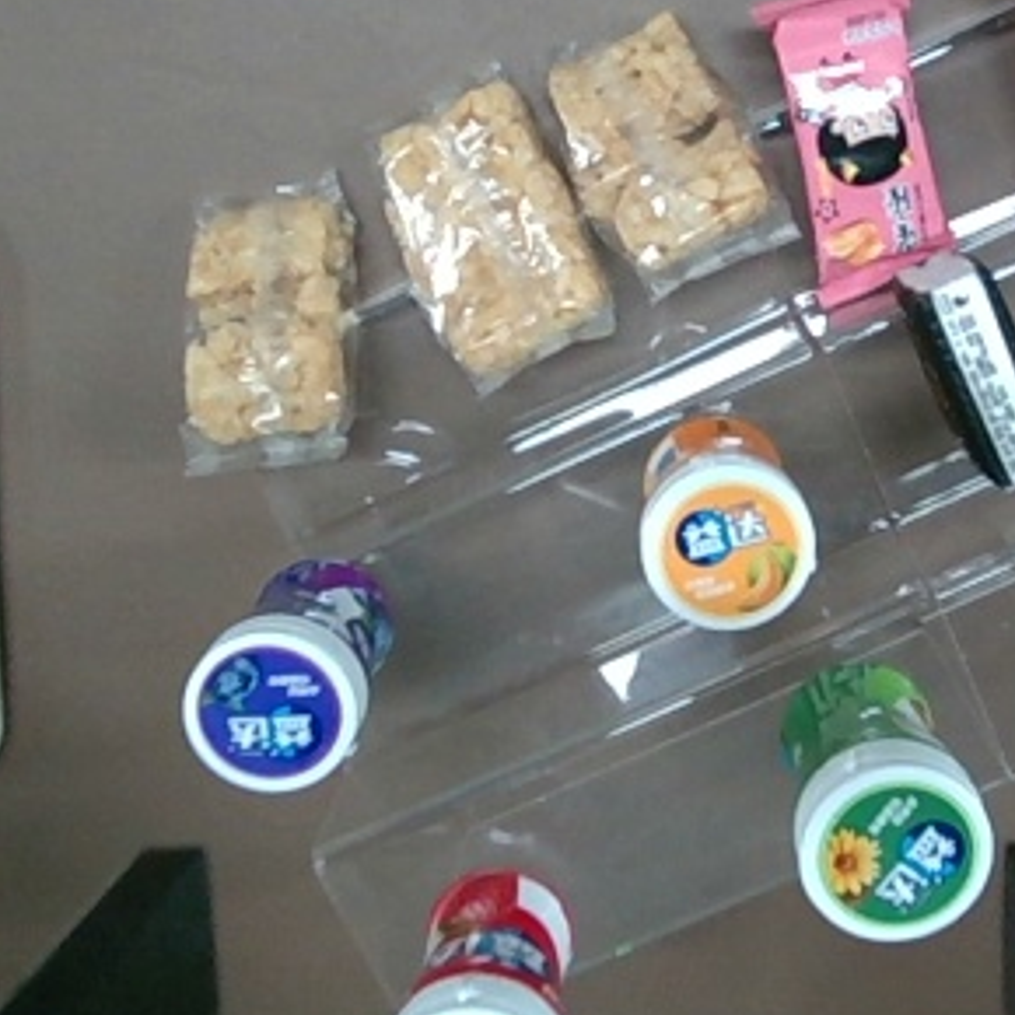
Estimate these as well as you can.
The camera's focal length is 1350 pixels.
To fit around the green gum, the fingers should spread 0.053 meters.
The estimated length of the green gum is 0.089 meters.
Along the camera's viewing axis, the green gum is 0.373 meters out.
